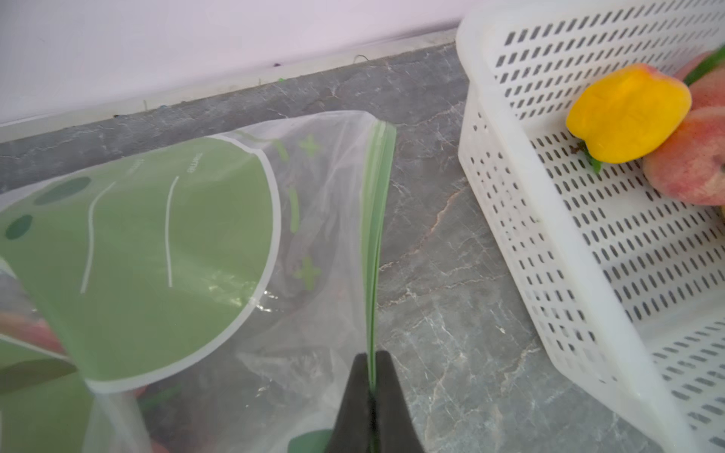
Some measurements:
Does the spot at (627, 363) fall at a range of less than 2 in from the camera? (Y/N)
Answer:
N
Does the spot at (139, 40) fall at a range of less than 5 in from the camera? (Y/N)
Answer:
N
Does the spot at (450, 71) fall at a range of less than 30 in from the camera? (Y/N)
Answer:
Y
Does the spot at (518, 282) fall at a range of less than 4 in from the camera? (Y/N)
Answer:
N
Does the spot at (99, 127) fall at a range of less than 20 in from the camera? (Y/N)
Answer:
Y
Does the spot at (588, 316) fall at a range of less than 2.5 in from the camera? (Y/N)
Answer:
N
